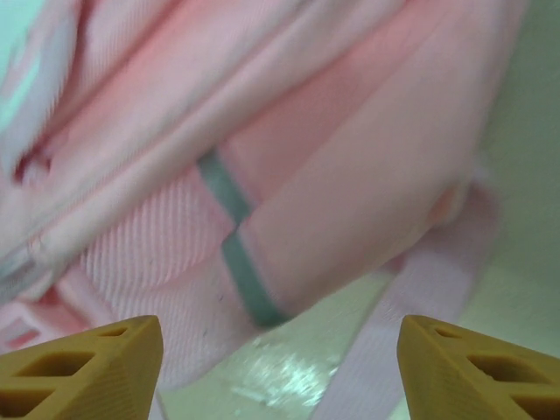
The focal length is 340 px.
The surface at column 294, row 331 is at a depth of 158 millimeters.
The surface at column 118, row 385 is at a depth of 72 millimeters.
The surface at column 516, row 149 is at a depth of 117 millimeters.
